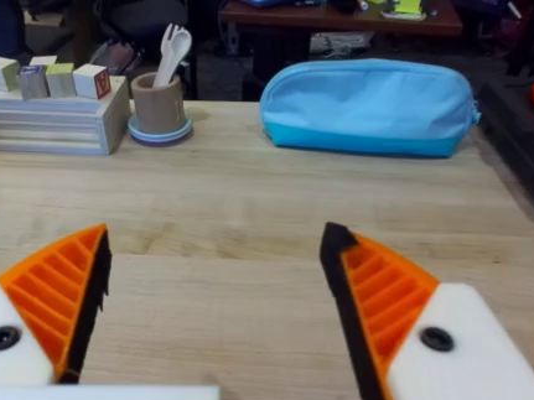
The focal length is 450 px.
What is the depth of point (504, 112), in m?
0.507
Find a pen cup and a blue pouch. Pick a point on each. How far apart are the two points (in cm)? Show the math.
Pen cup: pixel (159, 100), depth: about 52.2 cm
Blue pouch: pixel (371, 105), depth: about 50.6 cm
Difference in the image plane: about 23.8 cm
Depth difference = 52.2 - 50.6 = 1.6 cm
Distance = sqrt(difference in the image plane^2 + depth difference^2) = sqrt(23.8^2 + 1.6^2) = 23.9 cm
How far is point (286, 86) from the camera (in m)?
0.518
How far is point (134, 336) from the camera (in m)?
0.340
